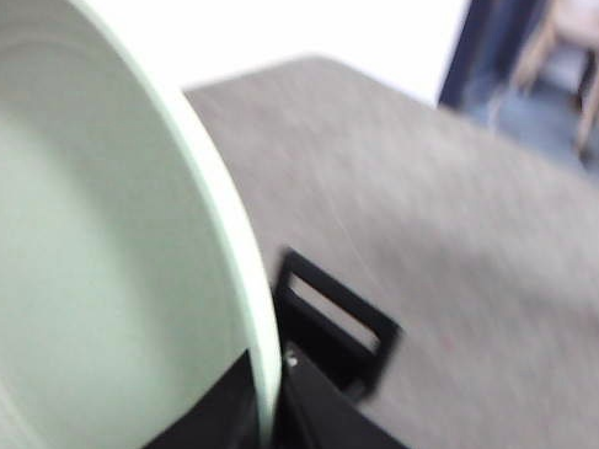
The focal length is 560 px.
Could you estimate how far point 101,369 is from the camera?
178 mm

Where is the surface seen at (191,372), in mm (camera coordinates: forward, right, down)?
(156, -31, 42)

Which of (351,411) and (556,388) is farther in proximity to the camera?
(556,388)

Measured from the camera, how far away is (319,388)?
10.4cm

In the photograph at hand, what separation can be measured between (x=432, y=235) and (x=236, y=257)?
1.986 feet

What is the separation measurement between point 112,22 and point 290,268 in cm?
38.2

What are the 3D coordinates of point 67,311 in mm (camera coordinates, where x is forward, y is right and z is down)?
(181, -77, 29)

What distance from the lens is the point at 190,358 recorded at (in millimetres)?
156

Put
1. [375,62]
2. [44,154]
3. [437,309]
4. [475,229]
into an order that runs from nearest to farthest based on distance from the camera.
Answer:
[44,154] → [437,309] → [475,229] → [375,62]

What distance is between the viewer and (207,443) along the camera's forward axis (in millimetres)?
84

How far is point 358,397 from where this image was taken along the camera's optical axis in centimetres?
44.9

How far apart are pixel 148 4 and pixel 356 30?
56.8 centimetres

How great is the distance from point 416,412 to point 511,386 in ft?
0.344

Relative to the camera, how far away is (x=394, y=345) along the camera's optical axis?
1.409ft

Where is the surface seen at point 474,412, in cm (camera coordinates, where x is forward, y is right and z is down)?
(47.8, 14.8, 16.0)

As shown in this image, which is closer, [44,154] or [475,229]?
[44,154]

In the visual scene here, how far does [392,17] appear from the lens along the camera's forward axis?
4.277ft

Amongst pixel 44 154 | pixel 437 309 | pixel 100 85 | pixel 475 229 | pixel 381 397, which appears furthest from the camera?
pixel 475 229

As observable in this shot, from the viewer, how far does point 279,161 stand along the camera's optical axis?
2.474 ft

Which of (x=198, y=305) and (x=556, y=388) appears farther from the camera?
(x=556, y=388)

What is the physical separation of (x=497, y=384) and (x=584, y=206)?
41.3 cm

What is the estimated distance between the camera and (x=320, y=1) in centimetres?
106.2

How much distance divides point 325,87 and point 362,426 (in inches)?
36.11
